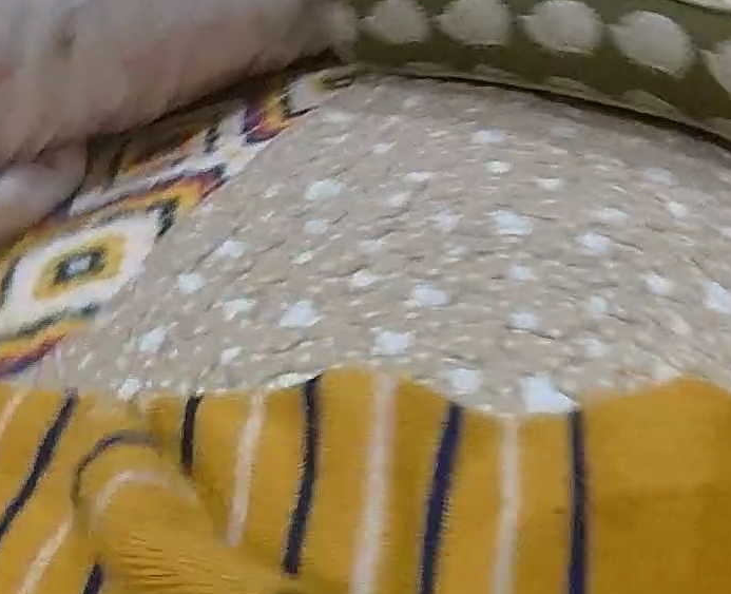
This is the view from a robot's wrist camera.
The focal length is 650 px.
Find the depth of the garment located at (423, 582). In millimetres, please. about 138 millimetres
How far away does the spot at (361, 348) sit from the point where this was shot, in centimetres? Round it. about 23 centimetres
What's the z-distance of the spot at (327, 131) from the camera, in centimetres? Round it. about 37 centimetres
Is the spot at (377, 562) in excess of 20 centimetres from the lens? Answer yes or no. no
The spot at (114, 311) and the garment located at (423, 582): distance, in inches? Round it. about 7 inches
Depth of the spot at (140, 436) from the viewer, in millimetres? about 164 millimetres
